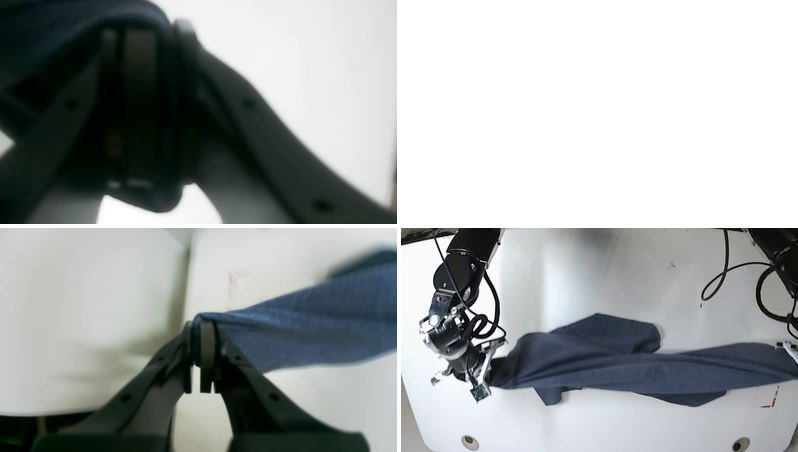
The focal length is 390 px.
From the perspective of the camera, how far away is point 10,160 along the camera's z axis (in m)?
0.067

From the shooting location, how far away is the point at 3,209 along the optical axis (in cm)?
5.6

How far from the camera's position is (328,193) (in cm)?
6.4

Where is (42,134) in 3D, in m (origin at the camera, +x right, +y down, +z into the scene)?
(-0.030, 0.004, 0.074)

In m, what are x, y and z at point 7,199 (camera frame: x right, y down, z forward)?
(-0.029, 0.013, 0.059)

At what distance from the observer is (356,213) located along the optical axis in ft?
0.201

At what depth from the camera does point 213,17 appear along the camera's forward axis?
408 millimetres

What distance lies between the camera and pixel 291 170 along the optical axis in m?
0.068

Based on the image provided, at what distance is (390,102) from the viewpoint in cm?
55.3

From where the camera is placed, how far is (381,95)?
54.6 centimetres

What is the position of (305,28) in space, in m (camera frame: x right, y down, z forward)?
(0.127, -0.102, 0.477)

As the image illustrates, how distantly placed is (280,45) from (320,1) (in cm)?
9.2

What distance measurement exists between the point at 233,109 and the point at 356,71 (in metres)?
0.483

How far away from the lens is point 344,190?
0.216 feet
